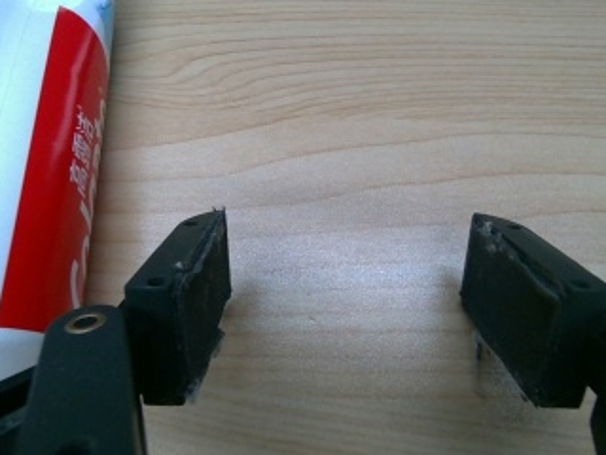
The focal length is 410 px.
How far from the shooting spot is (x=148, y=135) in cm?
13.8

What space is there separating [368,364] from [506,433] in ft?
0.11

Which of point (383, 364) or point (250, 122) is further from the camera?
point (250, 122)

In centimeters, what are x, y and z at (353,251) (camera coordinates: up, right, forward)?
(-0.7, 1.4, 11.6)

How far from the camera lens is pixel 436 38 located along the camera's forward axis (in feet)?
0.50

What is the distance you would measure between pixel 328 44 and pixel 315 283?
94 millimetres

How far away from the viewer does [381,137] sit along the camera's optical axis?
134mm

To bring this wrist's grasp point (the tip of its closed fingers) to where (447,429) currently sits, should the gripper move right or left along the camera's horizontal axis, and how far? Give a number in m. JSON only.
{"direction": "right", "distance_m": 0.022}

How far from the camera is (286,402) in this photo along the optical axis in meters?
0.10

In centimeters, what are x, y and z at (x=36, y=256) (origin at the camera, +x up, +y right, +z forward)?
(-0.6, -5.6, 8.8)

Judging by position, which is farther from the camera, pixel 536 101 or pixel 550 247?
pixel 536 101

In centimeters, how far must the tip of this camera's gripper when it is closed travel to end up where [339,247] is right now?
0.5

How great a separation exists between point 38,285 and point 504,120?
13.9 cm

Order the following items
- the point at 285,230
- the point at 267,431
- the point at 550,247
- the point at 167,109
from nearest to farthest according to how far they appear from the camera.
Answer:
the point at 550,247, the point at 267,431, the point at 285,230, the point at 167,109

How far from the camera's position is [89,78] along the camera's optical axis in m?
0.12

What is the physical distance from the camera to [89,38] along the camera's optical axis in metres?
0.13

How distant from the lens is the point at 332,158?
131 millimetres

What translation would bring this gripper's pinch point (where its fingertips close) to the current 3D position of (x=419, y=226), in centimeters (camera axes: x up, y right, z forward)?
(0.7, 2.2, 0.6)

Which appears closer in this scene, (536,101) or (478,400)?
(478,400)

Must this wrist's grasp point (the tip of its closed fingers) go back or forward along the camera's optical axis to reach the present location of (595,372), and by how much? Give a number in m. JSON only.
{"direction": "back", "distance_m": 0.050}

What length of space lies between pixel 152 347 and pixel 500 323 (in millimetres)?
63

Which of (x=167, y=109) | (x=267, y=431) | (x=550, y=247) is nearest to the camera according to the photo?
(x=550, y=247)

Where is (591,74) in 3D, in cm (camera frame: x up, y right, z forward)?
(5.4, 10.2, 14.1)

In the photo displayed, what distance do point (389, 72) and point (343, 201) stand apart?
56 millimetres

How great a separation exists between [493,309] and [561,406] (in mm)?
20

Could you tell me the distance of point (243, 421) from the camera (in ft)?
0.32

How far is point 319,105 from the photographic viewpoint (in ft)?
0.46
